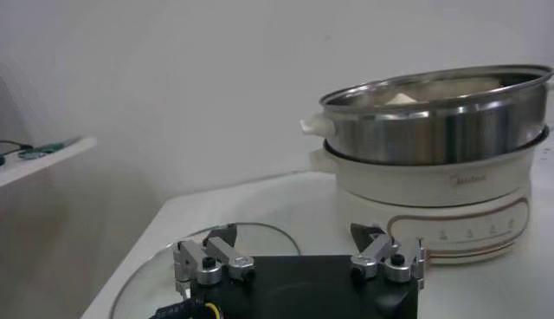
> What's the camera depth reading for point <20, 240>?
82 cm
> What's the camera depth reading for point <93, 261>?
85 cm
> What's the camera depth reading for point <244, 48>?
68 cm
